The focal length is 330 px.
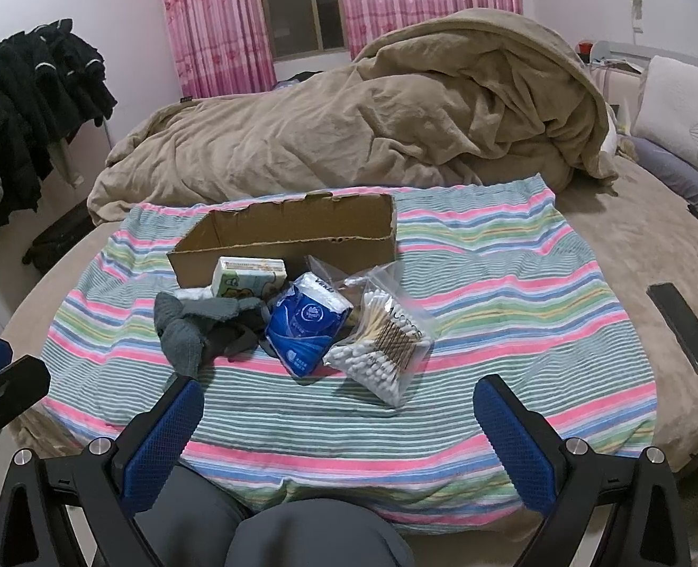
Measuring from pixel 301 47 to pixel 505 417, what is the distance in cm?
315.6

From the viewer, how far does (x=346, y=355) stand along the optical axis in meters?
0.242

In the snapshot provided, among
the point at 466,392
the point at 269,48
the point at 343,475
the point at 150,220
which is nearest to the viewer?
the point at 343,475

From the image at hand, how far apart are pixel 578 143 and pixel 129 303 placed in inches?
33.85

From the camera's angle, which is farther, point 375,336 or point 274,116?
point 274,116

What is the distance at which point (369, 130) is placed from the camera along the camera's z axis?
52.2 cm

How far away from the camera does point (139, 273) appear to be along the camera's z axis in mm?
484

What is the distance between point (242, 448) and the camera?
0.769 ft

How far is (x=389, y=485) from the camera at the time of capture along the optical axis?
20.8 centimetres

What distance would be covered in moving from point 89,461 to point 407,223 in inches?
17.67

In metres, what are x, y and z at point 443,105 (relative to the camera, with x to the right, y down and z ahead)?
(0.164, -0.303, 0.481)

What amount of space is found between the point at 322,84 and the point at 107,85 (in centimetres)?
210.7

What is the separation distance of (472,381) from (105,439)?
266 mm

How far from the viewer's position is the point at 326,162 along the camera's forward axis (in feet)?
1.771

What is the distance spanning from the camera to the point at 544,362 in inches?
10.35

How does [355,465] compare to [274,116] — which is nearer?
[355,465]

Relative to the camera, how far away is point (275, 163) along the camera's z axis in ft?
1.870

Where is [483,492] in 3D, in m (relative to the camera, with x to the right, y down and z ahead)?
(0.104, 0.158, 0.195)

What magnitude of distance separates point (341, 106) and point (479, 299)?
16.73 inches

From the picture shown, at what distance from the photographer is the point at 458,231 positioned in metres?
0.455

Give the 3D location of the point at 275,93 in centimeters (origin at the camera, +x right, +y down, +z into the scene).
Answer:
(-20.2, -53.5, 78.8)

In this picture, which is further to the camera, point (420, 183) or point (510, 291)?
point (420, 183)

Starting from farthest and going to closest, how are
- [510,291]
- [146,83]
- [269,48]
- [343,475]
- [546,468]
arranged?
[269,48]
[146,83]
[510,291]
[343,475]
[546,468]
